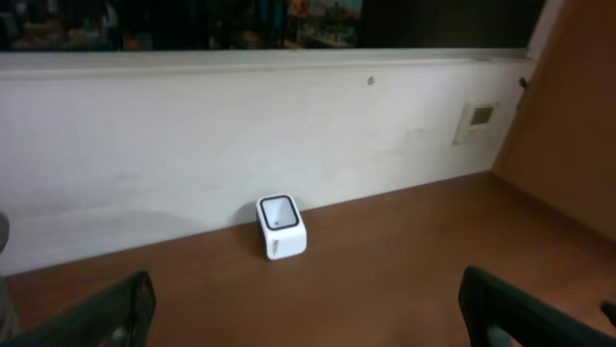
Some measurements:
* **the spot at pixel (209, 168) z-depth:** 25.7in.
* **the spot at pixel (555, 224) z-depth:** 32.6in.
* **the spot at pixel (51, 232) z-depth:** 23.4in.
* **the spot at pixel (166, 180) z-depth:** 24.8in.
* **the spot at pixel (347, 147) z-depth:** 30.3in.
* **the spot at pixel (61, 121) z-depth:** 19.9in.
